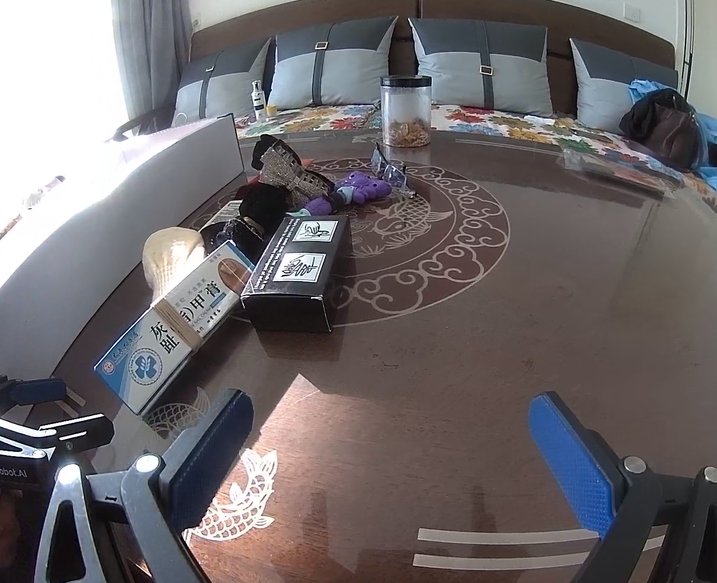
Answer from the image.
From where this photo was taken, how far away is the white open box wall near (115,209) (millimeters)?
about 270mm
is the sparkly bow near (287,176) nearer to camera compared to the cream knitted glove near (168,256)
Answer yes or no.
no
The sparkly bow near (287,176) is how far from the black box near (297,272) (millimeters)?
about 148mm
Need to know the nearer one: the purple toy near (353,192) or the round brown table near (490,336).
the round brown table
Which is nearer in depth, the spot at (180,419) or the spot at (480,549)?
the spot at (480,549)
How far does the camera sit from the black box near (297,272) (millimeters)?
about 213mm
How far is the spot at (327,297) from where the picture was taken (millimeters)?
about 207mm
